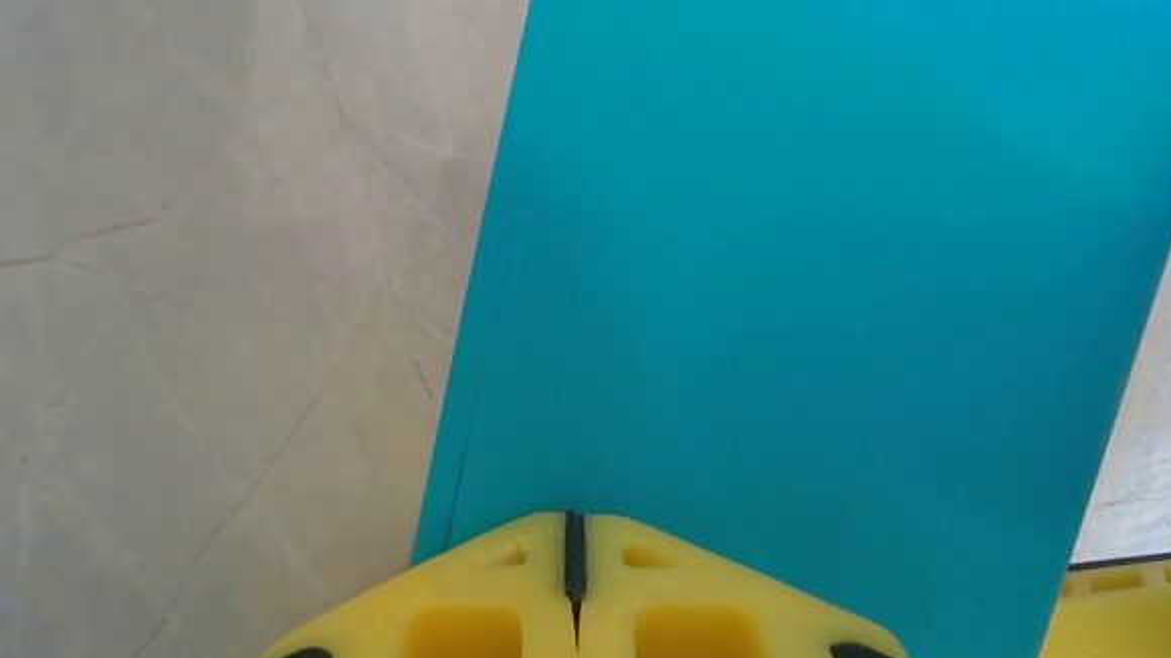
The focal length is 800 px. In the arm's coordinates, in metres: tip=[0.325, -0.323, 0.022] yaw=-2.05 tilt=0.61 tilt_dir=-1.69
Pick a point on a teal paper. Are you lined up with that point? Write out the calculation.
Teal paper: pixel (857, 122)
Where the gripper would land, going straight down: (563, 549)
Gap right in the picture: about 0.037 m
Gap up in the picture: about 0.050 m
Picture right, in the arm's axes = (cos(yaw), sin(yaw)) = (cos(-2.05), sin(-2.05)) = (-0.461, -0.887)
Picture up, in the arm's axes = (-sin(yaw), cos(yaw)) = (0.887, -0.461)
Move = gap right * picture right + gap up * picture up = 0.037 * (-0.461, -0.887) + 0.050 * (0.887, -0.461) = (0.027, -0.056) m
Goal = tip + move = (0.325, -0.323) + (0.027, -0.056) = (0.352, -0.379) m
Length of the move = sqrt(0.027^2 + (-0.056)^2) = 0.062 m
Lined up (within 0.02 m)? 0.062 >= 0.02, so no
